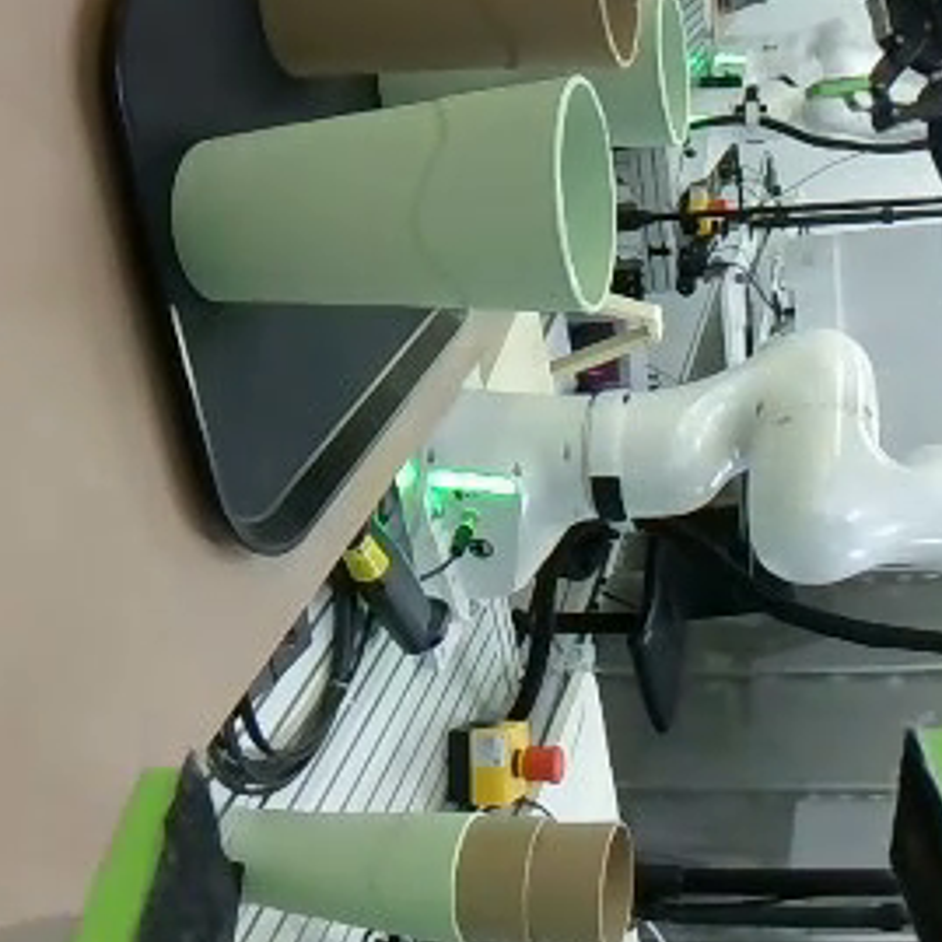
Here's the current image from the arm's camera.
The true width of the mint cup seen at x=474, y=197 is 6.8cm.
